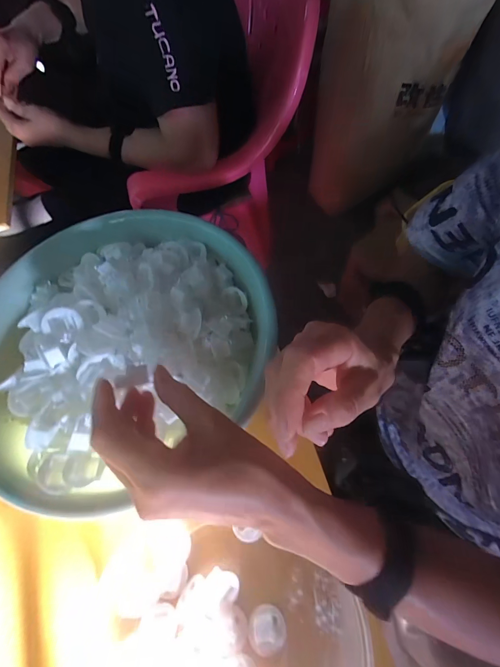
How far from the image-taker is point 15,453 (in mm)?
311

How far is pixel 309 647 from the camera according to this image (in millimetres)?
307

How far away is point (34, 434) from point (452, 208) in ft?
1.370

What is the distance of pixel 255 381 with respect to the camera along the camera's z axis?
345 millimetres

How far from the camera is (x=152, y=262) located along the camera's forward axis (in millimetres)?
332

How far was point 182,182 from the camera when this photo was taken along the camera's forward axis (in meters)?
0.582

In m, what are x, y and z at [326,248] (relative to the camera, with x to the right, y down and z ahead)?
(0.248, -0.278, 0.979)

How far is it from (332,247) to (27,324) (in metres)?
0.860

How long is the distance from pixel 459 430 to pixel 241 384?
0.218 metres

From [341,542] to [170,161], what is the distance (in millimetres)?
573

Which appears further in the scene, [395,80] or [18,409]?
[395,80]

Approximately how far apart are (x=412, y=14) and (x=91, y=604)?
41.78 inches

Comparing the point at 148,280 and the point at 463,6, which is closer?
the point at 148,280

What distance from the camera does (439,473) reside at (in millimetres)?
341

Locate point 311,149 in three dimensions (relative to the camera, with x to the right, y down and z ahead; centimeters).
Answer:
(19.4, -58.0, 93.4)

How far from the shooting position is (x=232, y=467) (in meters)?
0.205

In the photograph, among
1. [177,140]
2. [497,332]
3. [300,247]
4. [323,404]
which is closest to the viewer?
[323,404]

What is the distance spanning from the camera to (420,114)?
0.717 m

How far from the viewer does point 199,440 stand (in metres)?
0.208

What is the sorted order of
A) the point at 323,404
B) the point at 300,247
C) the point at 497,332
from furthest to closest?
the point at 300,247 > the point at 497,332 > the point at 323,404

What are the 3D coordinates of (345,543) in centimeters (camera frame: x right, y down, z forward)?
(6.2, 13.2, 21.5)

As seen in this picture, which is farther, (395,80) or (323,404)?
(395,80)

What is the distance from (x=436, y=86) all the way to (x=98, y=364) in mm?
922
